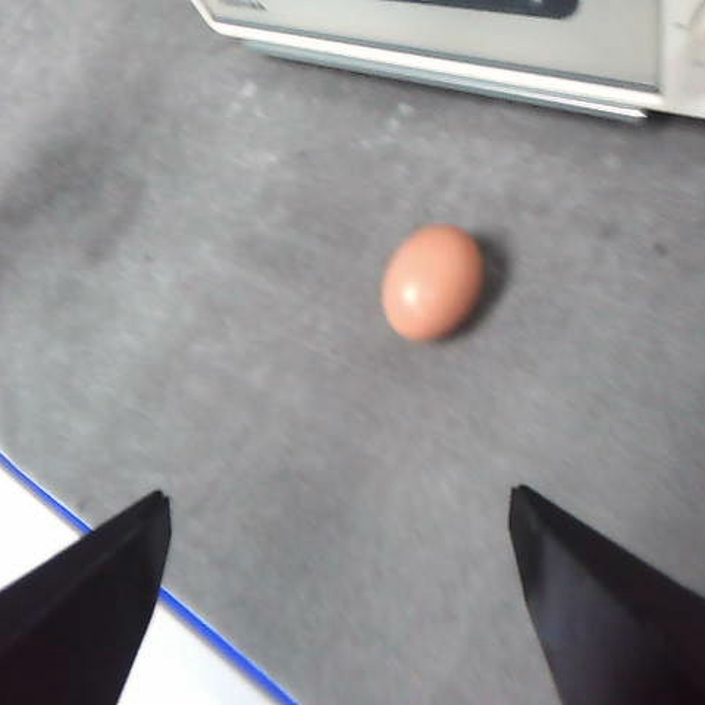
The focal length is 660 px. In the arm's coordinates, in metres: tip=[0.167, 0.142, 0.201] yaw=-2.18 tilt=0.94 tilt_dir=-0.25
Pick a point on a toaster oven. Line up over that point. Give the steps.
Toaster oven: pixel (475, 35)
Going straight down, the gripper lands at: (532, 615)
Offset right in the picture ≈ 0.017 m, after correcting for the viewing angle (in raw pixels, the point is left of the landing spot)
Offset up in the picture ≈ 0.263 m
Picture right, in the arm's axes = (cos(yaw), sin(yaw)) = (cos(-2.18), sin(-2.18)) = (-0.572, -0.820)
Picture up, in the arm's axes = (-sin(yaw), cos(yaw)) = (0.820, -0.572)
Move = offset right × picture right + offset up × picture up = 0.017 × (-0.572, -0.820) + 0.263 × (0.820, -0.572) = (0.206, -0.164) m
Target = tip + move = (0.167, 0.142) + (0.206, -0.164) = (0.373, -0.022) m
Distance to move = √(0.206² + (-0.164)²) = 0.263 m
Already lined up (within 0.02 m)? 0.263 ≥ 0.02, so no
